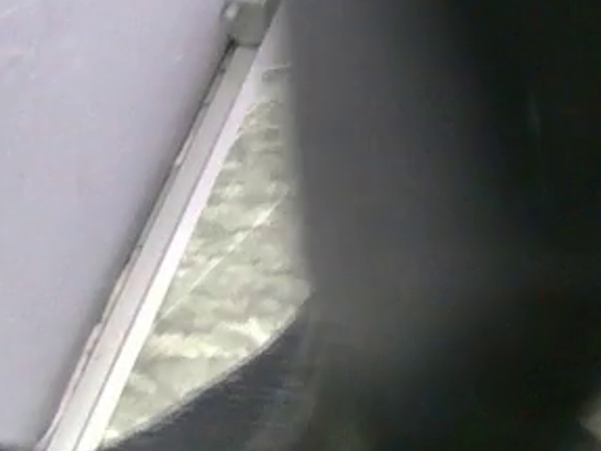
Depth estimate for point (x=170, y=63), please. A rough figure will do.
36 centimetres
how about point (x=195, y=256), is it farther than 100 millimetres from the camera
yes
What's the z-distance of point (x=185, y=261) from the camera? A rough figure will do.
36 centimetres
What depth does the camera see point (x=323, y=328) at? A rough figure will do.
12 centimetres
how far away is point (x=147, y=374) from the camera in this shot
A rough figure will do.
34 centimetres
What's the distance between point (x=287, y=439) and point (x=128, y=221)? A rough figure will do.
29 centimetres
